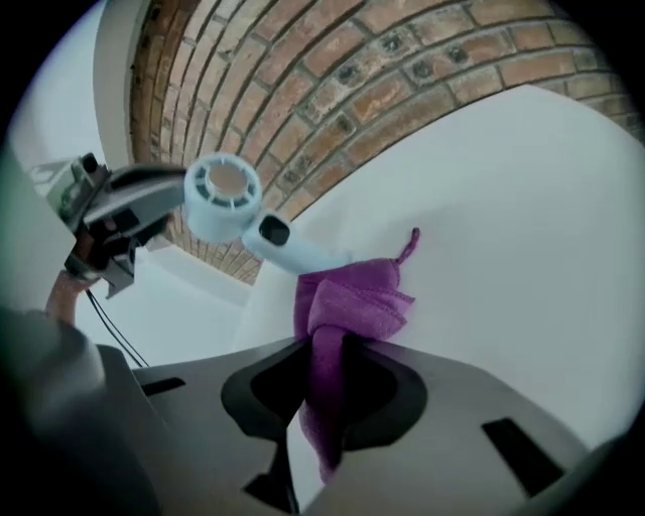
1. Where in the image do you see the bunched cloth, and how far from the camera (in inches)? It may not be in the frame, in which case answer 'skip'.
<347, 297>, 4.1 inches
